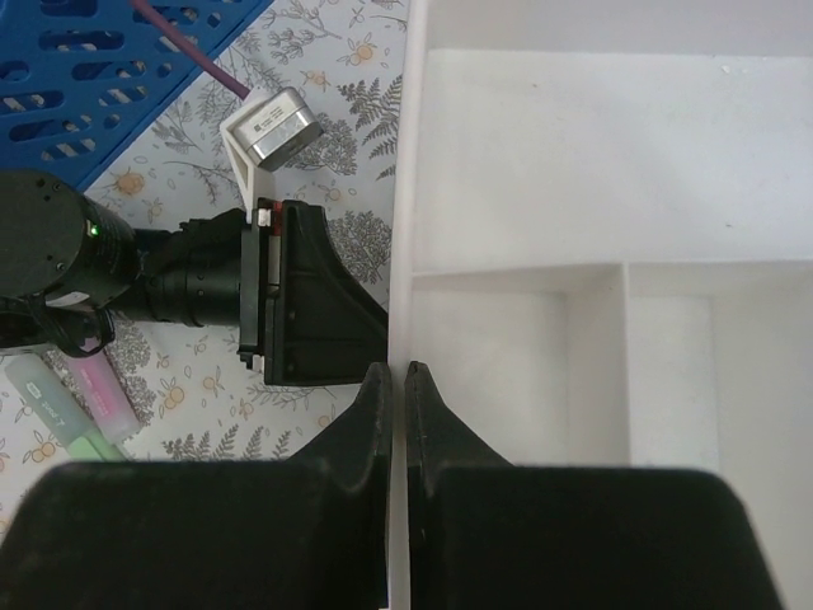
Gripper yanks the frosted green highlighter at x=41, y=388 sideways, camera view: which way does it go, right or left?
=> right
Suppose a grasp at the current spot misses the frosted green highlighter at x=41, y=388. Seen from the camera, which side of the empty grasp is the frosted green highlighter at x=41, y=388 on, left or right?
=> left
